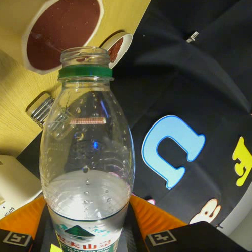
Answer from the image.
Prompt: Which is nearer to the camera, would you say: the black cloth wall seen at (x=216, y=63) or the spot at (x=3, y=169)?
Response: The spot at (x=3, y=169)

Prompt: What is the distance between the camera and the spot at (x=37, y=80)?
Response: 276 mm

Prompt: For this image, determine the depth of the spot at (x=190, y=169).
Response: 733 mm

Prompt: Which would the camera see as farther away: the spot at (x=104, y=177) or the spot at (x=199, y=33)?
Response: The spot at (x=199, y=33)

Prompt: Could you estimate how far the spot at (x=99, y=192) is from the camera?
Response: 87 mm

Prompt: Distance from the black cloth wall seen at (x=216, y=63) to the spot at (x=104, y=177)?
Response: 1043 mm

